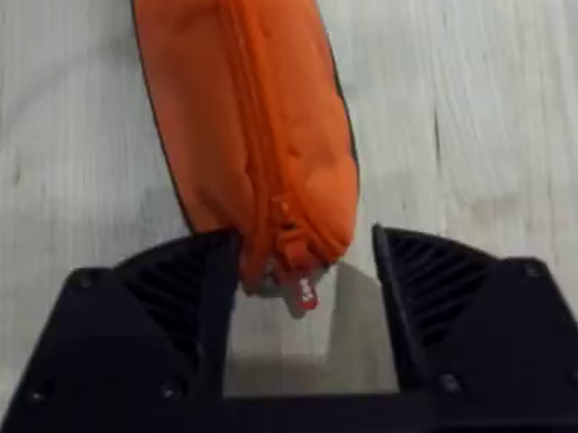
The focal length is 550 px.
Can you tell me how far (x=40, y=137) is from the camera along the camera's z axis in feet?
0.85

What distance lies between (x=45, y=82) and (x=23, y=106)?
0.051ft

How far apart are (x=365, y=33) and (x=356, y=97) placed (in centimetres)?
3.9

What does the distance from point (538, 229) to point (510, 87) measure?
0.275 ft

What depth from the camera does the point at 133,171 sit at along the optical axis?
26.6 centimetres

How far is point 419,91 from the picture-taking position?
0.30 metres

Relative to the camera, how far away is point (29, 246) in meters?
0.25

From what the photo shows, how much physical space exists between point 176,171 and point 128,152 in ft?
0.15

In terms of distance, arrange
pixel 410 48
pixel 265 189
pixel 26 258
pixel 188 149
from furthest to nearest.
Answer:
1. pixel 410 48
2. pixel 26 258
3. pixel 188 149
4. pixel 265 189

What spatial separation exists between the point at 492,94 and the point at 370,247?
117mm

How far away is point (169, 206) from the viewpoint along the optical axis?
0.27m

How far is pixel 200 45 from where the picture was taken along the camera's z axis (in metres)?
0.21

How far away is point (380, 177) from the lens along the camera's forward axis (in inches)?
11.31

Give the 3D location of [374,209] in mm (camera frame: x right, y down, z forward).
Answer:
(45, -4, 284)

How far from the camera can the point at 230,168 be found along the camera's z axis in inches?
8.17

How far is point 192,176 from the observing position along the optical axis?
0.736ft

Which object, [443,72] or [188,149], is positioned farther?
[443,72]

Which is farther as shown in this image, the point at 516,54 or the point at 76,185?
the point at 516,54

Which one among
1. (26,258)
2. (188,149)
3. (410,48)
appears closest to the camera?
(188,149)

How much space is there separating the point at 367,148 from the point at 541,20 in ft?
0.47

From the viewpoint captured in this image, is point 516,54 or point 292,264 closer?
point 292,264

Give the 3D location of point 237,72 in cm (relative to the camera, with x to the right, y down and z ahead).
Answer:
(-1.9, -5.3, 19.7)

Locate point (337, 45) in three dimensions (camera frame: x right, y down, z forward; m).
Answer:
(0.027, -0.094, 0.294)
